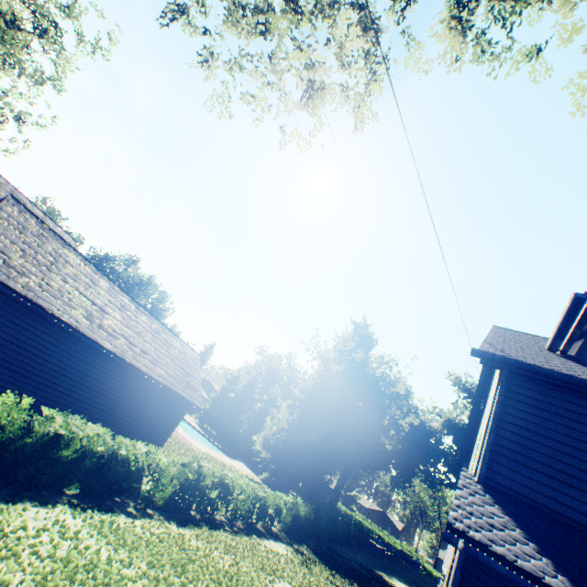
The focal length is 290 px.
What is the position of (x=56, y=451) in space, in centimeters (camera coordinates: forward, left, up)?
(754, 609, -406)

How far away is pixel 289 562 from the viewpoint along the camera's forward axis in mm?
13000

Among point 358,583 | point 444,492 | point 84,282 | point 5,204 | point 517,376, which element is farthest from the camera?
point 444,492

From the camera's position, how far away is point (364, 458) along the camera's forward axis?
182 feet

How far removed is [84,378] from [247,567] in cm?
863

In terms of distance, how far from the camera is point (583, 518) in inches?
185

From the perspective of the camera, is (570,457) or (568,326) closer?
(570,457)

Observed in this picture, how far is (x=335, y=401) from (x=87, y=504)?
102 ft

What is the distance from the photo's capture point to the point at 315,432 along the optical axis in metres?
36.8

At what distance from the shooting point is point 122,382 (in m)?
12.0

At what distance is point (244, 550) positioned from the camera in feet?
36.4

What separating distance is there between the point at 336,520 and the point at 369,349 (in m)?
20.1

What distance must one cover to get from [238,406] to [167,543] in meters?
47.8

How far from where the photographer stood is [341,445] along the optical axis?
34656 millimetres

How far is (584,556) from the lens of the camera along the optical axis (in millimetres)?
4148

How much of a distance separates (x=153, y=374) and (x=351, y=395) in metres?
24.0

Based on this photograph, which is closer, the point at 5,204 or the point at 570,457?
the point at 570,457

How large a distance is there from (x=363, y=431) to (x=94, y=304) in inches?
2100

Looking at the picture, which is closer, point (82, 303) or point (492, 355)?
point (492, 355)

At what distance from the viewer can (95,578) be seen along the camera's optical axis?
5.35m

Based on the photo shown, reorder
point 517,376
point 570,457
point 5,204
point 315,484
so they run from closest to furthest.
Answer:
point 570,457 → point 517,376 → point 5,204 → point 315,484

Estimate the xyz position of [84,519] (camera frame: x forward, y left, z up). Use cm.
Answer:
(705, 502, -543)

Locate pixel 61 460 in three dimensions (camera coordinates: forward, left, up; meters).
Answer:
(7.94, 6.27, -4.53)
